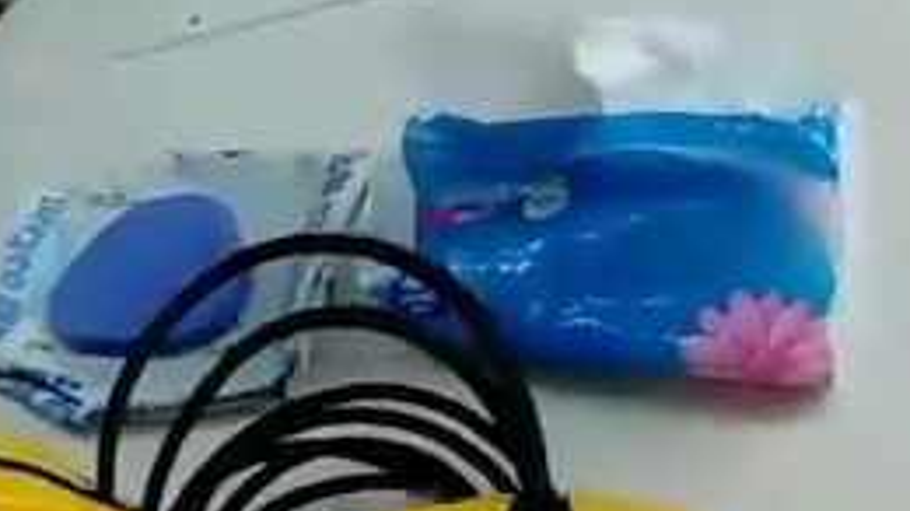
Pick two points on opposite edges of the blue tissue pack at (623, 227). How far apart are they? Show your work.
Physical span: about 7.2 cm
Edges: (623, 113), (623, 379)
Span in the image = 379 - 113 = 266 px
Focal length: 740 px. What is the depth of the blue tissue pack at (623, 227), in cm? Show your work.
Depth = focal length * physical span / span in the image = 740 * 7.2 / 266 = 20.0 cm
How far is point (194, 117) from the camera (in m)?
0.398
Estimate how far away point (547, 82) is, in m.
0.323
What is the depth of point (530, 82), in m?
0.326
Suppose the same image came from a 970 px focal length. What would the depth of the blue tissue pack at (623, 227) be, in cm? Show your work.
Depth = focal length * physical span / span in the image = 970 * 7.2 / 266 = 26.3 cm
